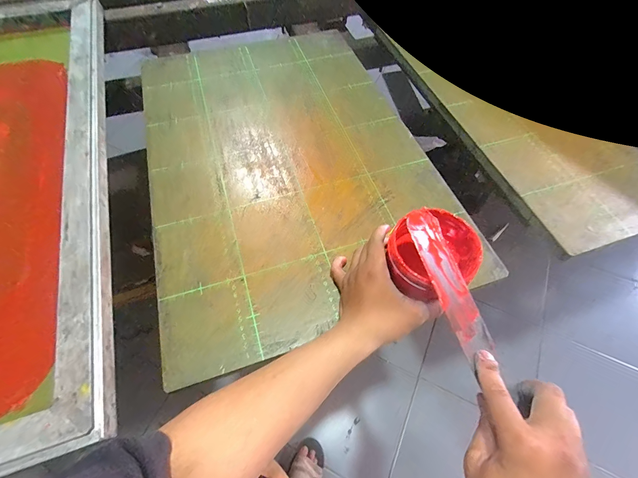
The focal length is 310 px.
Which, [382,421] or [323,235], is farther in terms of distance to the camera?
[382,421]

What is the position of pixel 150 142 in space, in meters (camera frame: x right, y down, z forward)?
(-0.265, -0.151, 0.481)

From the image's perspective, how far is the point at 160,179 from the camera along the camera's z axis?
44.4 cm

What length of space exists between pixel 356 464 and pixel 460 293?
3.402 feet

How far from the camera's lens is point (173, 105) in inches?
20.23

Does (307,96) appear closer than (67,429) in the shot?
No

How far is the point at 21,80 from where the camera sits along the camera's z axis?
19.34 inches

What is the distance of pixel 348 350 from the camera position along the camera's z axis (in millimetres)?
280

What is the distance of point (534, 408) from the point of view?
0.715 feet

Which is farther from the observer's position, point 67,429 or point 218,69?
point 218,69

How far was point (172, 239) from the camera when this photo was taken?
1.272 ft

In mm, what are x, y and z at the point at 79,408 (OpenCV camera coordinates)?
(-209, 148, 266)

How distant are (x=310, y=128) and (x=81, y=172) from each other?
319 mm

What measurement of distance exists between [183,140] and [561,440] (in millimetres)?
535

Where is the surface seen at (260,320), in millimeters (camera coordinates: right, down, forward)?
(-65, 90, 339)

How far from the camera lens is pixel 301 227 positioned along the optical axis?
0.397 metres

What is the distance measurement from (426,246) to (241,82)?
47.4cm

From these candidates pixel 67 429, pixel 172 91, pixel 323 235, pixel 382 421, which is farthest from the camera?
pixel 382 421

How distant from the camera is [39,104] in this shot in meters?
0.515

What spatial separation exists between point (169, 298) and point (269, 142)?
269mm

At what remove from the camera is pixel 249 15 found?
0.639 m

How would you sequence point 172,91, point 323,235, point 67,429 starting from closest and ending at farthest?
1. point 67,429
2. point 323,235
3. point 172,91

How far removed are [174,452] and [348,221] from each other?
0.292 metres
